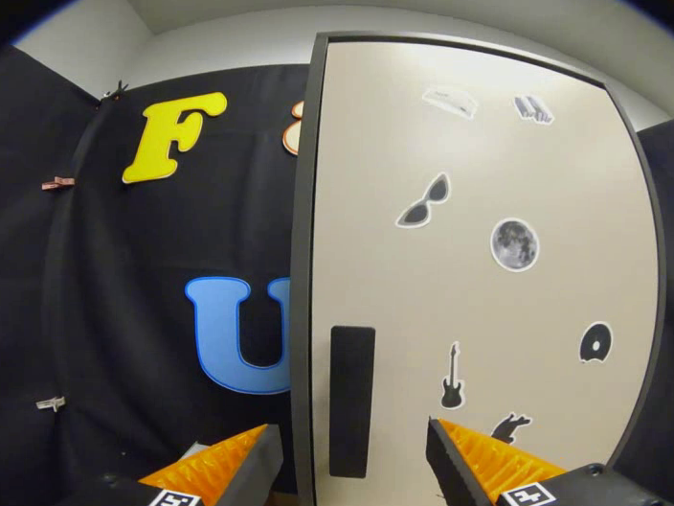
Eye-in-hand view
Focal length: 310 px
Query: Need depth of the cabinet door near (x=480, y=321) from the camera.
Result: 22.7 centimetres
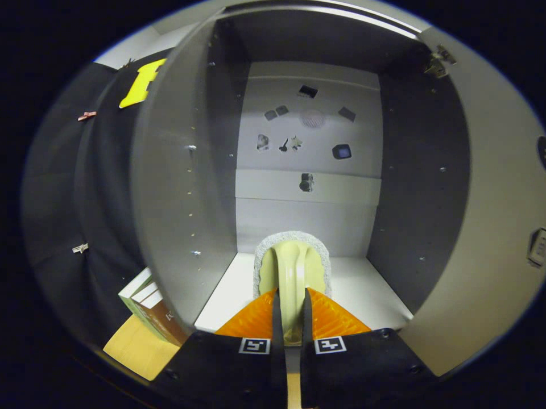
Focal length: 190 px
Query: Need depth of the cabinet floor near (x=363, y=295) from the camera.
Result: 27.1 centimetres
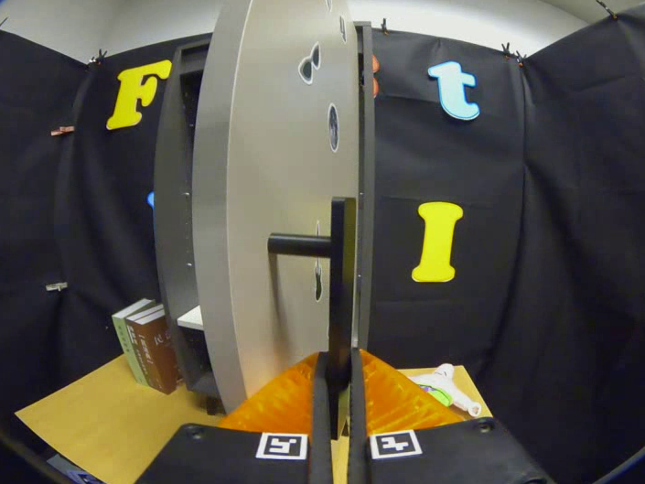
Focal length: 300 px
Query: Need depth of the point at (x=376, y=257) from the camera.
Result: 96.2 centimetres
